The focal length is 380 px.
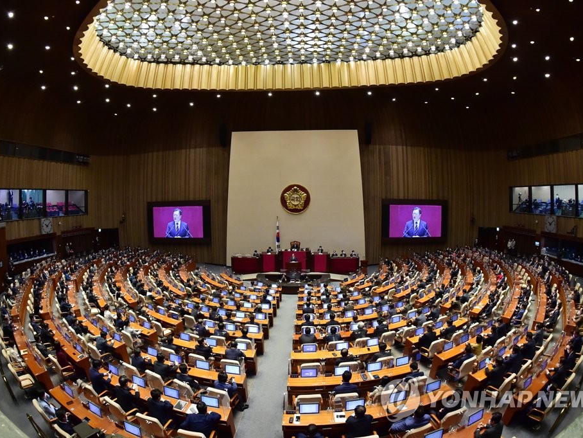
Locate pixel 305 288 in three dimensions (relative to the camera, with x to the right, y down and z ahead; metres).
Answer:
(0.70, 3.53, 19.56)

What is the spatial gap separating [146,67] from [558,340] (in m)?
24.2

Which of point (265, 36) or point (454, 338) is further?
point (265, 36)

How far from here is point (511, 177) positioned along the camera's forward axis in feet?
89.8

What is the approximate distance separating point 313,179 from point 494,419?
22978mm

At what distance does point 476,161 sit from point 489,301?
18.5m

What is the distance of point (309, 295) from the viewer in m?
17.3

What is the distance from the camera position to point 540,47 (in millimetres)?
16484

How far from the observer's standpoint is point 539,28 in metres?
15.0

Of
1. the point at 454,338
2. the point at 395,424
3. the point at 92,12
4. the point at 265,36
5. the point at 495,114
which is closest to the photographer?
the point at 395,424

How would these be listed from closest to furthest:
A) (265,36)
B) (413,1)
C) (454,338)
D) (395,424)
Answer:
(395,424)
(454,338)
(413,1)
(265,36)

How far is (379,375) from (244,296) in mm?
9434

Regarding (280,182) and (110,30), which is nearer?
(110,30)

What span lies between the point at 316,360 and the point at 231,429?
3177 millimetres

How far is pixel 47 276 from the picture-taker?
61.6 ft

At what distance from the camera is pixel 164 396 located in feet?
26.2

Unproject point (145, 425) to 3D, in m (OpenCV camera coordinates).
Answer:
(-2.53, 3.57, 6.65)

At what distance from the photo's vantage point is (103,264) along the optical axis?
75.7ft

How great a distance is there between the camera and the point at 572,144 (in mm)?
21530

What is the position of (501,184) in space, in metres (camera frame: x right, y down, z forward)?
(15.50, -2.56, 28.41)

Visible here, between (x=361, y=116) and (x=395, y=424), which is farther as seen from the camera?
(x=361, y=116)

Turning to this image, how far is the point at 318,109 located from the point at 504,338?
22.3 metres

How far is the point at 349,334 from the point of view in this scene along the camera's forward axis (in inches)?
464
